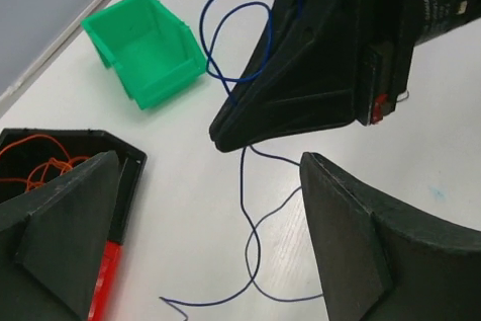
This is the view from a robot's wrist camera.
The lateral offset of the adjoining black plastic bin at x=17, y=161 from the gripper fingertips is 26.0 centimeters to the left.
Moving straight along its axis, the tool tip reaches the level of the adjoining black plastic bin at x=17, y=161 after 19.4 centimeters.
